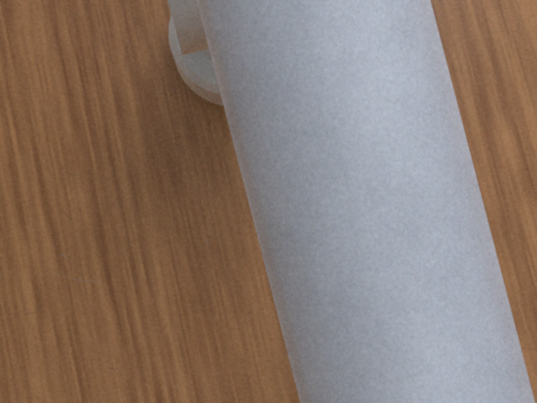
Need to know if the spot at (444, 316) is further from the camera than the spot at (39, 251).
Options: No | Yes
No
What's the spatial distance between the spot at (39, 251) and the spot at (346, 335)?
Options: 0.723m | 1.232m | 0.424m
0.424m
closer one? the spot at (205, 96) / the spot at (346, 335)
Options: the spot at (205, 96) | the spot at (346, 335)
the spot at (346, 335)
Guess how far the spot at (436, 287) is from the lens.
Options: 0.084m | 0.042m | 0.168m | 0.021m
0.168m
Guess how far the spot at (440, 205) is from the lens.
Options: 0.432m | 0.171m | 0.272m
0.171m
